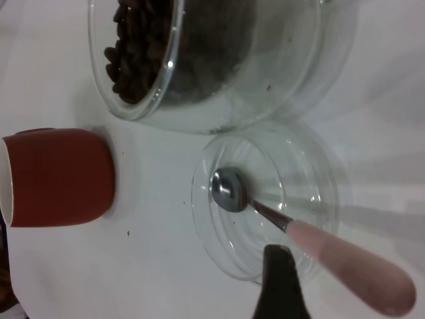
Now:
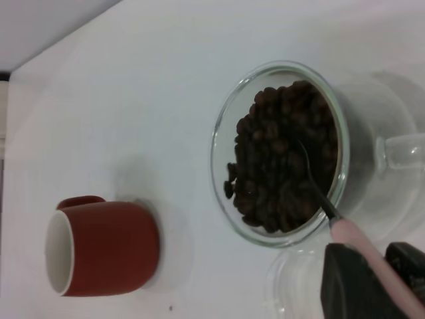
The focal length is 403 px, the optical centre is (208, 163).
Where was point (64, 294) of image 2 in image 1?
[12, 225]
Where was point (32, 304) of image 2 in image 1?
[31, 252]
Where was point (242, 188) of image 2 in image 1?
[120, 63]
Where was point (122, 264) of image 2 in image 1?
[71, 191]
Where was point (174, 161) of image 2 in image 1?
hidden
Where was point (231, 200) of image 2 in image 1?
[112, 81]
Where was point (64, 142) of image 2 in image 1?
[34, 84]
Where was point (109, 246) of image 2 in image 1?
[52, 173]
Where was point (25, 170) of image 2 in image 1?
[11, 121]
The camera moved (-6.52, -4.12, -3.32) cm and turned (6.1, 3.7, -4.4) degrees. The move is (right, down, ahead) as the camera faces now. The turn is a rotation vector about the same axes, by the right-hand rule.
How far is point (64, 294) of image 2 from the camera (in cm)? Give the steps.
Match in image 1: (12, 225)
Lens distortion: small
With the camera's turn undone = (12, 225) rotated by (-6.1, -3.7, 4.4) degrees = (-32, 256)
Disparity in x = -32 − 64 = -96 px
Pixels from centre = -32 − 208 = -240 px
Depth = (focal length × move right − pixels from centre × move ahead) ÷ disparity = (403 × (-6.52) − (-240) × (-3.32)) ÷ (-96) = (-2627.56 − 796.8) ÷ (-96) = -3424.36 ÷ (-96) = 35.7 cm
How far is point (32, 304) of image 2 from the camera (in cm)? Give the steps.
Match in image 1: (31, 252)
Lens distortion: small
With the camera's turn undone = (31, 252) rotated by (-6.1, -3.7, 4.4) degrees = (-15, 286)
Disparity in x = -15 − 32 = -47 px
Pixels from centre = -15 − 208 = -223 px
Depth = (focal length × move right − pixels from centre × move ahead) ÷ disparity = (403 × (-6.52) − (-223) × (-3.32)) ÷ (-47) = (-2627.56 − 740.36) ÷ (-47) = -3367.92 ÷ (-47) = 71.7 cm
